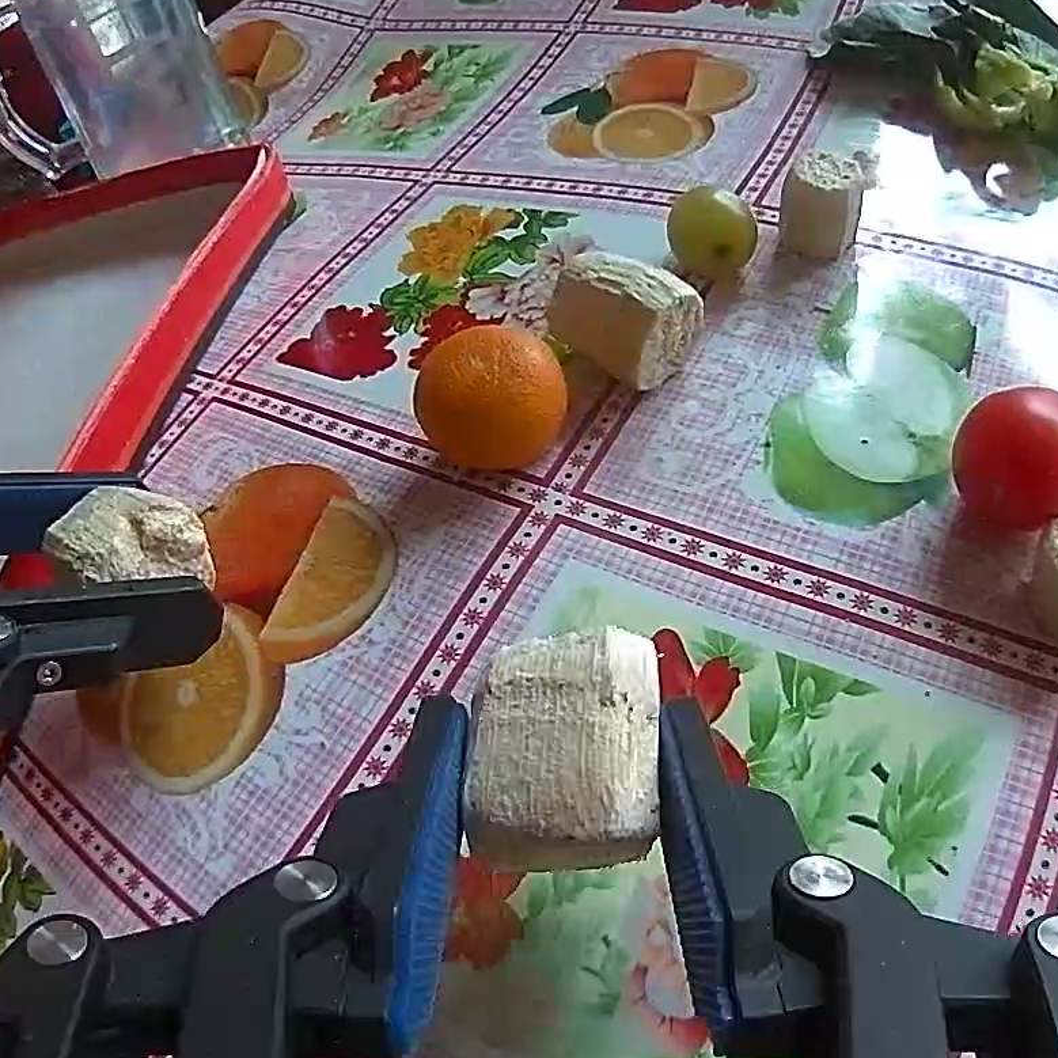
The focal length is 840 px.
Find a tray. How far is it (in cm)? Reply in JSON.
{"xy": [45, 340], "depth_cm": 28.9}
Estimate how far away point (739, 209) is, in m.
0.214
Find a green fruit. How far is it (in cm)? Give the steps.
Location: (709, 223)
Edge pixels: (667, 232), (757, 232)
Size in pixels = 757 - 667 = 90 px
Real size ≈ 2.5 cm
Depth = focal length * real size / size in pixels = 840 * 2.5 / 90 = 23.3 cm
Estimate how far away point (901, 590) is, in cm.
15.9
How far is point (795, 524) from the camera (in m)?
0.174
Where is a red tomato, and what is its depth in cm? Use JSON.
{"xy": [1026, 457], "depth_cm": 14.5}
